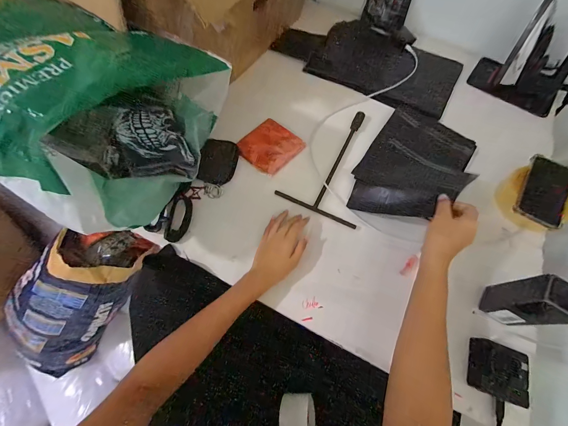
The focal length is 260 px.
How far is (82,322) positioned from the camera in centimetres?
82.8

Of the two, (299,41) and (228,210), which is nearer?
(228,210)

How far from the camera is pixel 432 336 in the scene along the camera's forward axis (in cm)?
33.6

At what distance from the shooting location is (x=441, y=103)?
68.2 centimetres

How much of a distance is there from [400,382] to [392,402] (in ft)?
0.083

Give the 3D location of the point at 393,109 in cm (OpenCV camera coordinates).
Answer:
(27.4, -25.8, 64.2)

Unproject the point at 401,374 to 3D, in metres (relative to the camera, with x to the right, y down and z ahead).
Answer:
(0.153, 0.210, 0.334)

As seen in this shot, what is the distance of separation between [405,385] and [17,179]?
1.728 ft

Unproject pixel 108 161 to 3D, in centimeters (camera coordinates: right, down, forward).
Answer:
(-30.8, -9.1, 45.0)

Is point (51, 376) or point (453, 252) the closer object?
point (453, 252)

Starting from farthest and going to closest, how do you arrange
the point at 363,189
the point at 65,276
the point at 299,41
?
the point at 299,41 > the point at 65,276 > the point at 363,189

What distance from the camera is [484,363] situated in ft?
1.336

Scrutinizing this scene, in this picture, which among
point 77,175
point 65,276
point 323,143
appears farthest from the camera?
point 65,276

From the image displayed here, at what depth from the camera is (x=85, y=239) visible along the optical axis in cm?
76.5

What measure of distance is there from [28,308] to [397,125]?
1158 mm

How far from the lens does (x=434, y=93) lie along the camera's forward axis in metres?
0.711

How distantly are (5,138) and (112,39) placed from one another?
20.2cm

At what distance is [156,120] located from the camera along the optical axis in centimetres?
47.9

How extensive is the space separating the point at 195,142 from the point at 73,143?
185 mm

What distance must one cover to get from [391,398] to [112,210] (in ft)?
1.569

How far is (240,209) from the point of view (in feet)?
1.784

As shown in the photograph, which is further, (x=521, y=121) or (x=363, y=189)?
(x=521, y=121)

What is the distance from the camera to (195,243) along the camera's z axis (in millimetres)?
499
